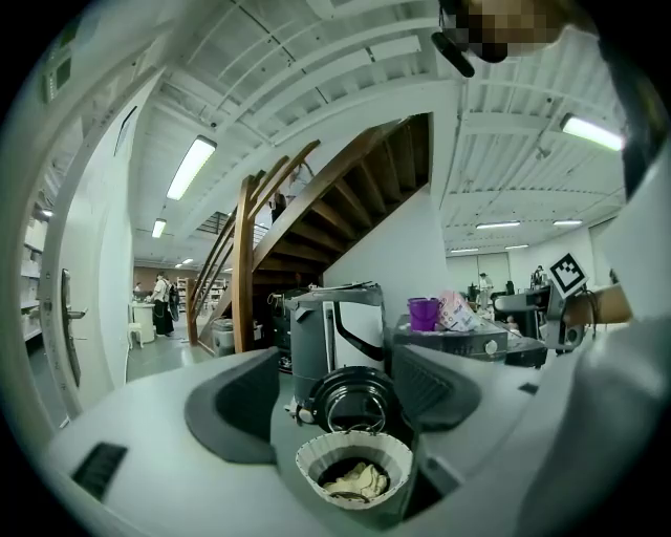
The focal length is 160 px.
**i need the depth for the spot at column 424, row 254
Tell me briefly.**
Looks like 196 centimeters.

**Next, the distance between the spot at column 262, row 261 and the spot at column 279, row 298. Tell me briefly.**
Just about 58 centimeters.

**Range to the spot at column 259, row 331? Tell me briefly.**
176 centimeters or so.

**Is the spot at column 262, row 261 nearer to the camera than the spot at column 441, row 254, or the other way round? Answer in a sentence.**
The closer one is the spot at column 262, row 261.

